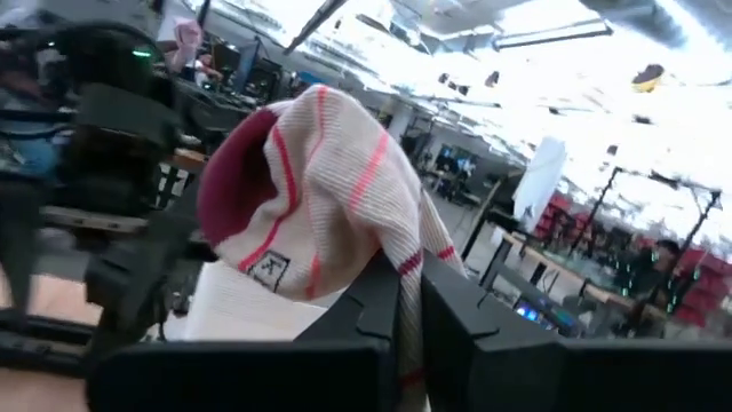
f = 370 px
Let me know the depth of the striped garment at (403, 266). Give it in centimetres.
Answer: 9.1
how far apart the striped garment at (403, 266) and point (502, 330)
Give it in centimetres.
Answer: 3.3
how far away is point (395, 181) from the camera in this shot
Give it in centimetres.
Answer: 10.1
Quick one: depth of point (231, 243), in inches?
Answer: 4.9
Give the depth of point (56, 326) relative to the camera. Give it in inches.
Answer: 18.6
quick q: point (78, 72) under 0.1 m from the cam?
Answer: No.
